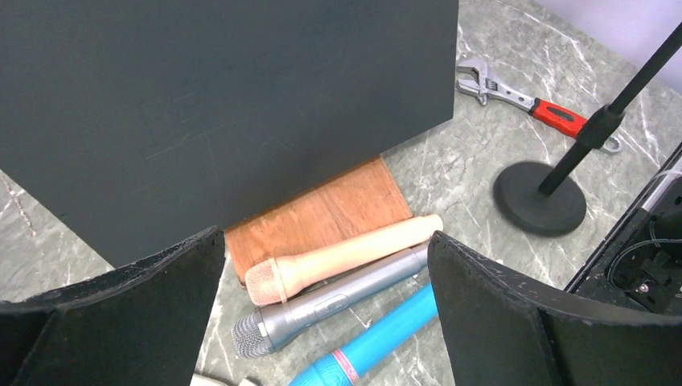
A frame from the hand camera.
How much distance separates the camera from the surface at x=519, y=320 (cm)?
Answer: approx. 7.4 cm
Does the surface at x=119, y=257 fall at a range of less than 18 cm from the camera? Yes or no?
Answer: no
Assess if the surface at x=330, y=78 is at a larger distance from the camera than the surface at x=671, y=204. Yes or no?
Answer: no
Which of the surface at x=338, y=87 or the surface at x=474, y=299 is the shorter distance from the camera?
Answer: the surface at x=474, y=299
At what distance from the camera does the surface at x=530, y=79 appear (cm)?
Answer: approx. 53.8 cm
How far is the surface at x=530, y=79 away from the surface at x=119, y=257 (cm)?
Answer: approx. 60.7 cm
